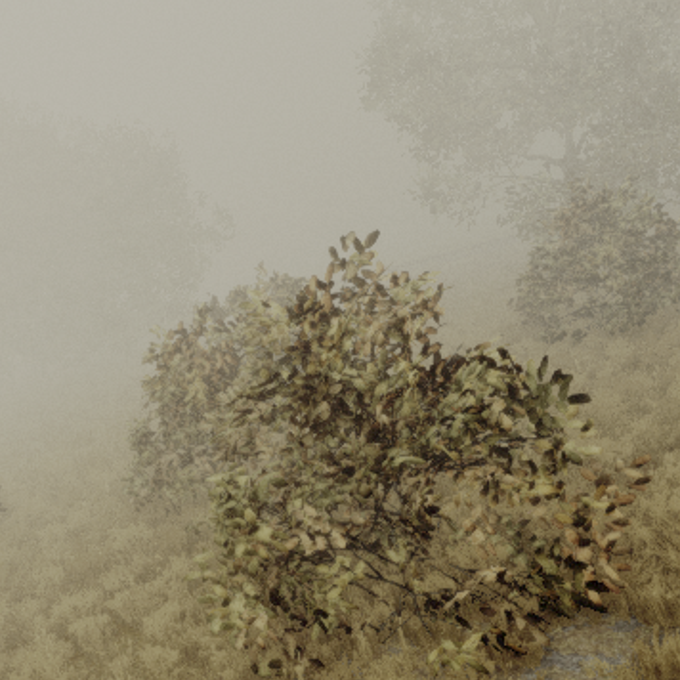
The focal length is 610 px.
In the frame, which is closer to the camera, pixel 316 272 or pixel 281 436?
pixel 281 436

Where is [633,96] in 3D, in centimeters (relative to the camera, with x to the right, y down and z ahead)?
(948, -798, 2357)

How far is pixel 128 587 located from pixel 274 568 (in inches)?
167

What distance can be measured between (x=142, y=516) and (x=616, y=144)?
65.1ft

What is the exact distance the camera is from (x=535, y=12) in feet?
84.4

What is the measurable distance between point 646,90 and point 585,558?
24.5 meters

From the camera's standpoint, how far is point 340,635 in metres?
5.86

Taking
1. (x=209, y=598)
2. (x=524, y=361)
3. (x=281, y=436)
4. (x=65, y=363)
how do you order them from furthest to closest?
(x=65, y=363) > (x=524, y=361) > (x=281, y=436) > (x=209, y=598)

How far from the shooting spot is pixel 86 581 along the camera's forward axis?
8370 mm

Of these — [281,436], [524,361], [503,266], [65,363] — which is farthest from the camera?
[65,363]

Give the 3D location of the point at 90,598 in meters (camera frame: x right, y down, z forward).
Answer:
(-3.19, 3.32, 7.11)

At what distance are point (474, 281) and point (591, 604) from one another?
23.5 meters

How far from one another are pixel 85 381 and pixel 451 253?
27447 mm

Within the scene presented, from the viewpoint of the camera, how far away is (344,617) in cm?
584

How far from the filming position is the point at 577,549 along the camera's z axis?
543 centimetres

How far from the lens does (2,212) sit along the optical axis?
98.7 feet

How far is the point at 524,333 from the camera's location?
54.2 ft

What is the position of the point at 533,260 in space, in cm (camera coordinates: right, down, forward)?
(458, -184, 1646)

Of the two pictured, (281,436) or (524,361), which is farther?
(524,361)

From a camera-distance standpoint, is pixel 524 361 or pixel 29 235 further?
pixel 29 235

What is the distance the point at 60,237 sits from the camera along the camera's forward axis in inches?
1311

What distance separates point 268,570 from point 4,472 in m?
12.4

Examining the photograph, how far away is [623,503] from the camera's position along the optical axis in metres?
5.34
